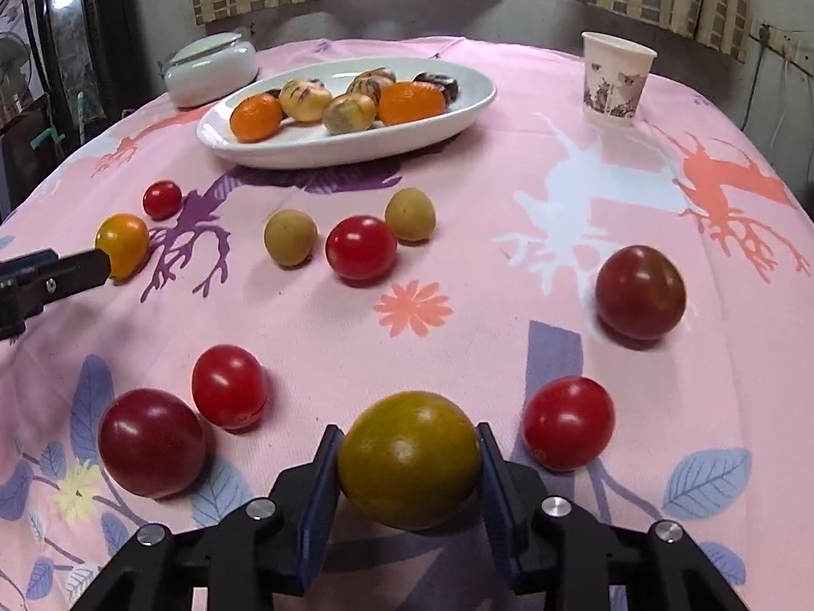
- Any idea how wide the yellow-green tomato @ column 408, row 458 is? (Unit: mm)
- 38 mm
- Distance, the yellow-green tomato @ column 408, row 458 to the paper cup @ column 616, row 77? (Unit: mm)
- 354 mm
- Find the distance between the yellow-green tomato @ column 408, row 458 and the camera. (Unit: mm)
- 94 mm
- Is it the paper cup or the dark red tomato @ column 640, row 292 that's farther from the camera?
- The paper cup
